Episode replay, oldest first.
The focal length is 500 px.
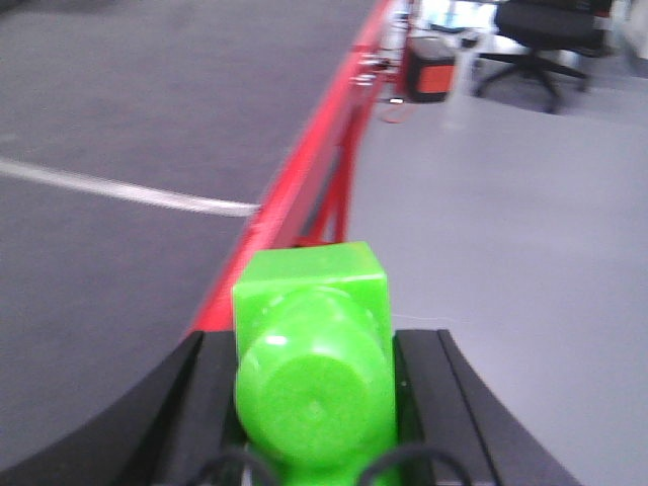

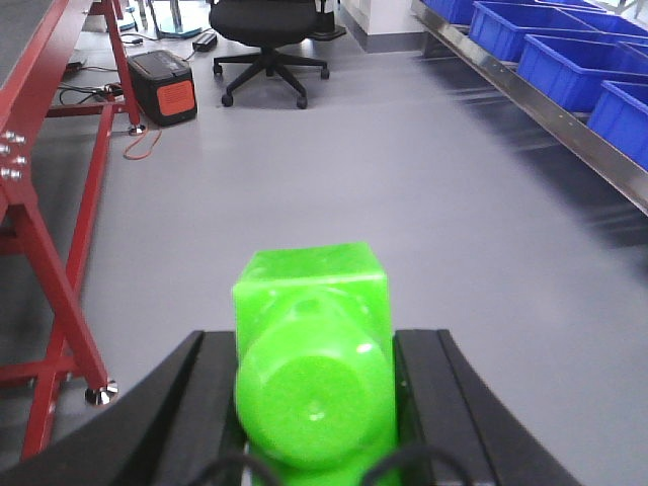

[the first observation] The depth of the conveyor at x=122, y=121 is 84 cm.
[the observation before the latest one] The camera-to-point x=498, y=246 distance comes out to 182 cm.
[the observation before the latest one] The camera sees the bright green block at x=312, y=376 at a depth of 9 cm.
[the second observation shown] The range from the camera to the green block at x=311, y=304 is 10 cm.
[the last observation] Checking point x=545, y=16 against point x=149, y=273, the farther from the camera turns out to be point x=545, y=16.
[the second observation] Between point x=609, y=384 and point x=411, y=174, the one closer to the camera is point x=609, y=384.
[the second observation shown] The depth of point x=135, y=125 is 226 cm.
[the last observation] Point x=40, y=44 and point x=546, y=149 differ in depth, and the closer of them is point x=40, y=44.
